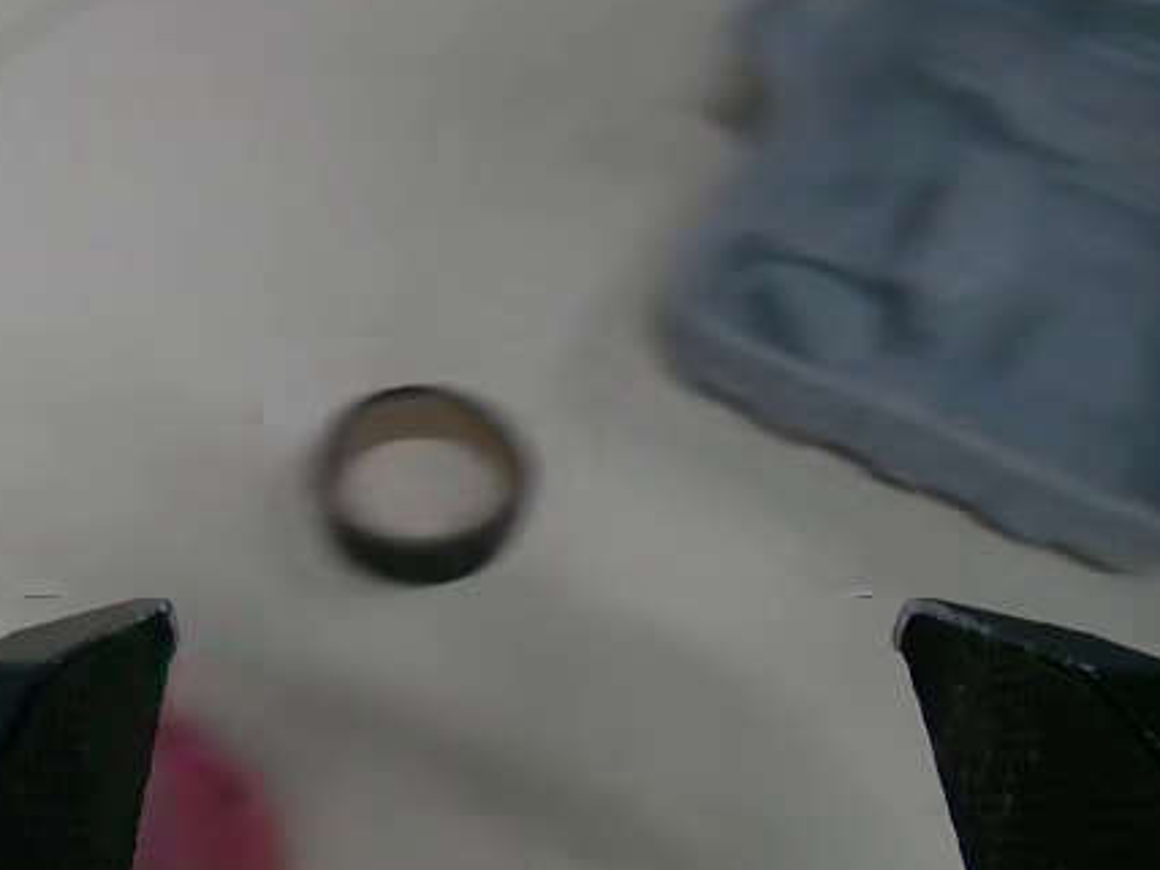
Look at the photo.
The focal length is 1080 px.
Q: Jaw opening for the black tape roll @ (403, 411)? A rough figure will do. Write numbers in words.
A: Four centimetres
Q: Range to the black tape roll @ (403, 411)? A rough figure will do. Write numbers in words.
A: Twenty-two centimetres
